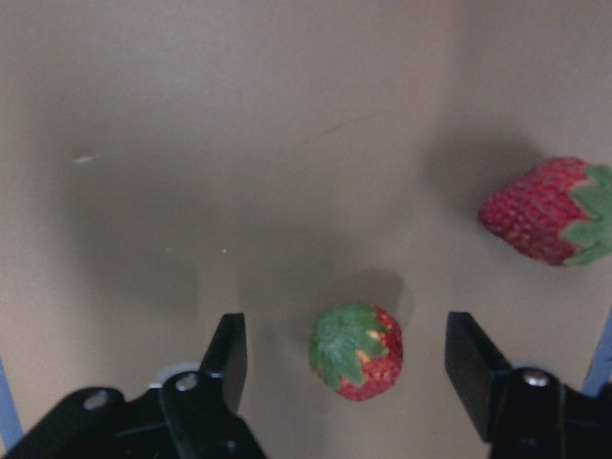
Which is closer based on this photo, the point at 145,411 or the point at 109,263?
the point at 145,411

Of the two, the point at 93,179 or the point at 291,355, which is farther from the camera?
the point at 291,355

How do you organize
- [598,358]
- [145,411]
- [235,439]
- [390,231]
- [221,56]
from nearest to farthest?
[235,439] → [145,411] → [221,56] → [390,231] → [598,358]

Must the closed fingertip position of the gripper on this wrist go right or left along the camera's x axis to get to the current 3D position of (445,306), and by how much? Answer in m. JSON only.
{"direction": "right", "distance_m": 0.037}

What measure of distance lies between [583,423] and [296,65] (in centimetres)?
11.6

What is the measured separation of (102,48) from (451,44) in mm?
102

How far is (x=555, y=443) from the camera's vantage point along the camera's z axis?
78mm

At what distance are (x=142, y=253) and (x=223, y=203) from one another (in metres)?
0.035

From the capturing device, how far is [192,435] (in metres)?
0.081

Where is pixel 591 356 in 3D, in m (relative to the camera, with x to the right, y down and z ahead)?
(0.108, 0.050, 0.173)

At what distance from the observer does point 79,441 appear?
8.7 centimetres

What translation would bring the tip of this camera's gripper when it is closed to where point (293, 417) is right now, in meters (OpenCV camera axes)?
(-0.020, 0.040, 0.025)

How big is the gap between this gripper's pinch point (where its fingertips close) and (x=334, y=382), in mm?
22

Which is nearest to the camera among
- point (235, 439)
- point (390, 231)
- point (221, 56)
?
point (235, 439)

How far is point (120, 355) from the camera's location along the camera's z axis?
17.2cm

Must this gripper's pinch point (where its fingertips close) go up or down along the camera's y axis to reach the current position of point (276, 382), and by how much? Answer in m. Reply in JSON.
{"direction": "down", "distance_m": 0.023}

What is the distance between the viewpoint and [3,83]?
0.438ft

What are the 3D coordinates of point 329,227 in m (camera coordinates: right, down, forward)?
(0.005, 0.000, 0.152)

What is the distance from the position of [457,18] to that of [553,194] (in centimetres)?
5.7

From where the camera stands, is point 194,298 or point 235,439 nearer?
point 235,439

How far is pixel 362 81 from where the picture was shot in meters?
0.134

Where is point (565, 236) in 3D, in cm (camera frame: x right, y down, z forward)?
(6.8, 0.2, 12.1)

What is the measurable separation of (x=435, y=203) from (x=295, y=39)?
6.8 cm

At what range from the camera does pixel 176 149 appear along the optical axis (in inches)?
5.57

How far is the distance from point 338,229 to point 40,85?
0.335 ft

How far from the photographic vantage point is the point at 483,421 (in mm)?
118

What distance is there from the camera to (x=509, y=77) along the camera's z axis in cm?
13.3
